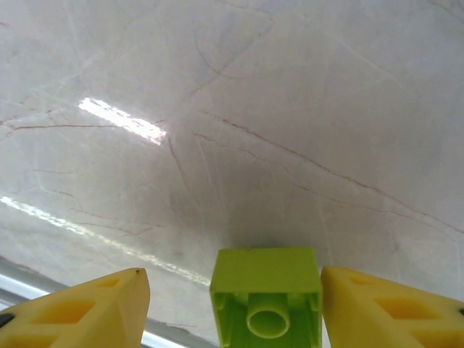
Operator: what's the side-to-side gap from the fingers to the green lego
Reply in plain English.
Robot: Compared with the fingertips, the green lego sits off to the side by 0.4 in right.
